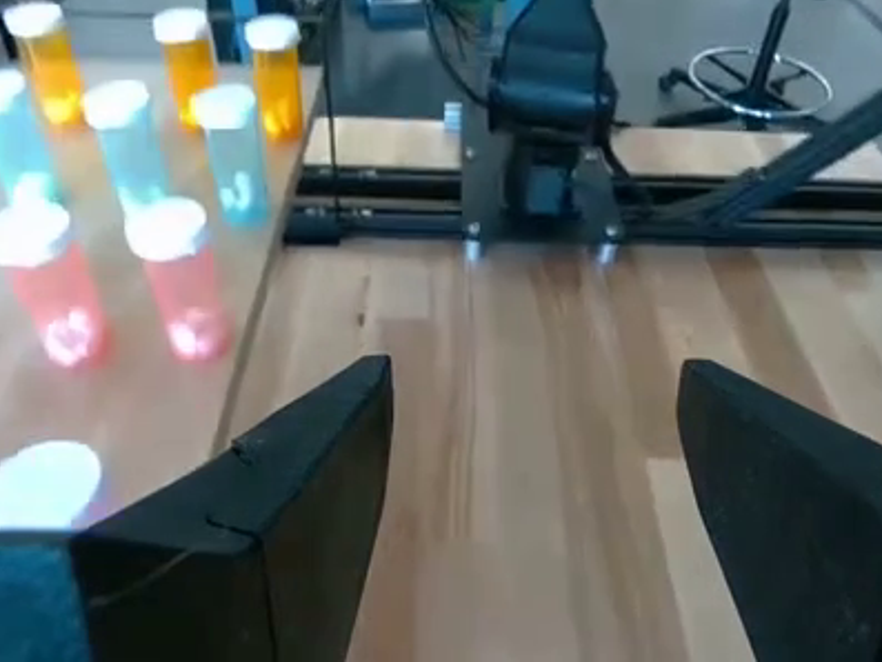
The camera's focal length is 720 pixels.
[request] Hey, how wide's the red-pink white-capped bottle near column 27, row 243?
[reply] 25 mm
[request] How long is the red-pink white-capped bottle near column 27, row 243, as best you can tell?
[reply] 64 mm
